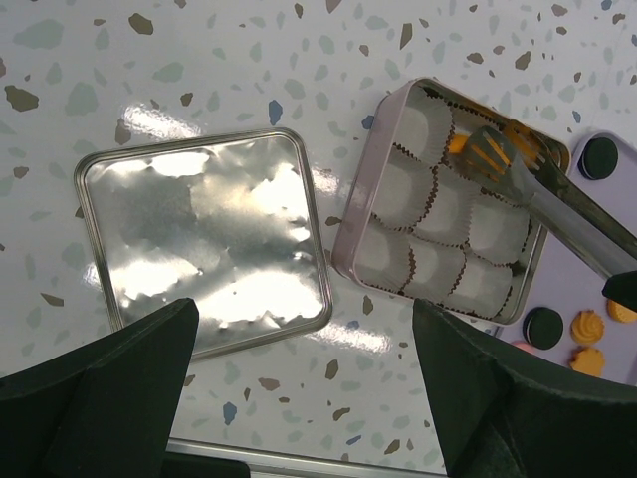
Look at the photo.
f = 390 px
Which word, right or left, makes 'the orange swirl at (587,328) is not to the ___ of the gripper' true from the camera's view? Answer: Left.
In the camera's view, would moving the gripper a little to the right bring it sideways nearer to the orange swirl? Answer: Yes.
